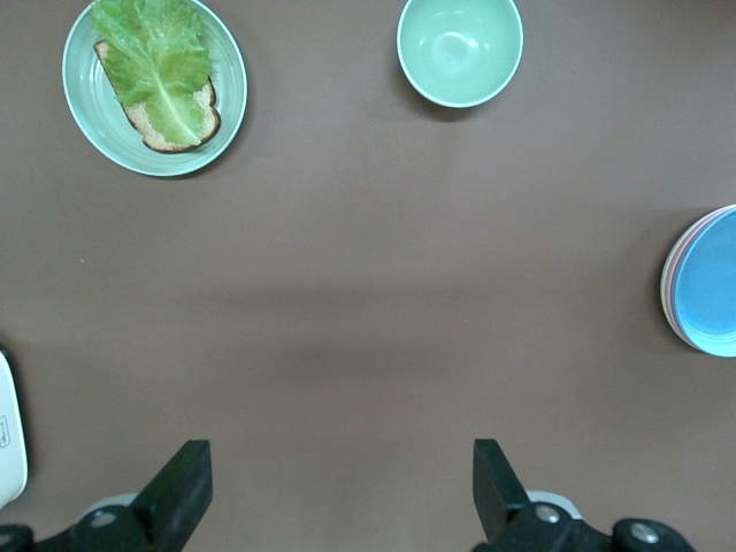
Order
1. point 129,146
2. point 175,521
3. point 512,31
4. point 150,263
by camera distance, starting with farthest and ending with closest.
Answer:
point 150,263 → point 129,146 → point 512,31 → point 175,521

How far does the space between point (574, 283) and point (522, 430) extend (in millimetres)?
213

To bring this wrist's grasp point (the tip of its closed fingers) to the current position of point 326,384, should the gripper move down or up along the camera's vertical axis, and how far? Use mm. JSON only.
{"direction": "down", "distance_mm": 74}

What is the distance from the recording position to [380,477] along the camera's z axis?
0.617 metres

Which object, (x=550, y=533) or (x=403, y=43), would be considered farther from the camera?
(x=403, y=43)

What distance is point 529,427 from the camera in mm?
611

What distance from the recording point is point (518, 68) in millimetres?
525

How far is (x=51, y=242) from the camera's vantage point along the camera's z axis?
54.2cm

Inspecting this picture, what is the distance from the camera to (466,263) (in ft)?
1.856

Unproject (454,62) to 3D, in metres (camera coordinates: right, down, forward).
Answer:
(0.096, -0.252, 0.511)

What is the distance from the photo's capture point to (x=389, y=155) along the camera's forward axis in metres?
0.538

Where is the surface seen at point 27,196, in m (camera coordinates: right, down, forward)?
(-0.414, -0.102, 0.531)

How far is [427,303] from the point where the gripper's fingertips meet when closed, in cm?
41.8

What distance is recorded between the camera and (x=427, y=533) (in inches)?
25.03

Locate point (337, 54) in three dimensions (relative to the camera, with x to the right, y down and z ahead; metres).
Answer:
(-0.040, -0.263, 0.515)

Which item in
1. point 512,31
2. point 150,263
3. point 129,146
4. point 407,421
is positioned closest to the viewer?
point 512,31

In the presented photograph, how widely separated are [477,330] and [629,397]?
0.238 m

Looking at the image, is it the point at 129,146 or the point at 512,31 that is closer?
the point at 512,31

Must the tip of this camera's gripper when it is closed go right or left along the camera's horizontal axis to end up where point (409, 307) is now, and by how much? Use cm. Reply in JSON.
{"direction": "right", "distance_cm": 6.0}

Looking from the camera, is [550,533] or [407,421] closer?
[550,533]

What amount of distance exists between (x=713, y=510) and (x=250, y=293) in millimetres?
729

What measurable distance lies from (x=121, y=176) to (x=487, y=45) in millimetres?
456

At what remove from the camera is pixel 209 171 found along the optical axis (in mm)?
534

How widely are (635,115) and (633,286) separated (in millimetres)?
215

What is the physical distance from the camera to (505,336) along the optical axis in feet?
1.921

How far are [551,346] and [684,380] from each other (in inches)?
7.81

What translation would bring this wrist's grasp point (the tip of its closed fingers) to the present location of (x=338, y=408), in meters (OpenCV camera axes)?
(-0.034, 0.109, 0.431)
